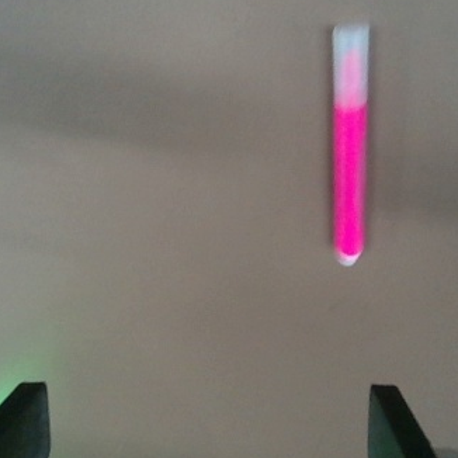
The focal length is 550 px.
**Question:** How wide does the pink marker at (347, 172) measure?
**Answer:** Roughly 1.7 cm

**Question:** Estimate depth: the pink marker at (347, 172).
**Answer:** Roughly 27.7 cm

